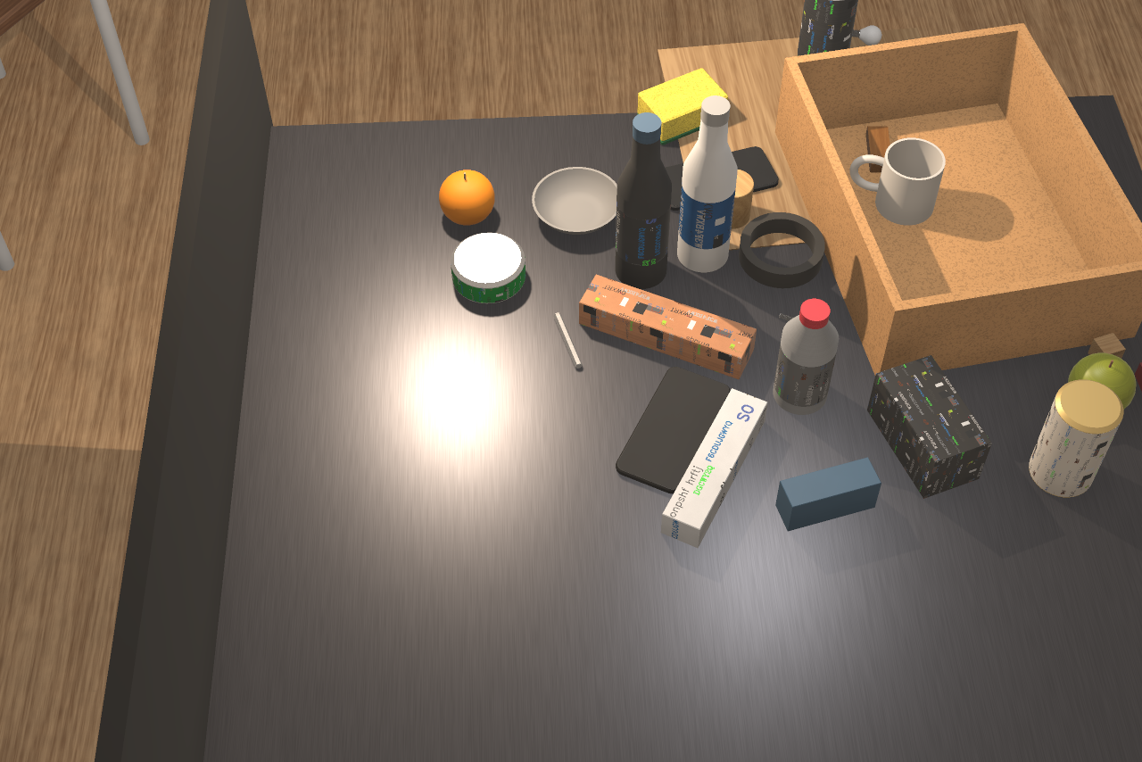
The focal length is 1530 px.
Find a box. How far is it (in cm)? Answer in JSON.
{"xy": [928, 426], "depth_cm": 156.1}
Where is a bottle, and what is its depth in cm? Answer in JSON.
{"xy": [643, 209], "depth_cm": 165.9}
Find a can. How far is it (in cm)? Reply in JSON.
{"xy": [488, 268], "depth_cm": 173.9}
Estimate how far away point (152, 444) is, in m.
1.326
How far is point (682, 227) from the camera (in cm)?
174.0
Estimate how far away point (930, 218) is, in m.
1.822
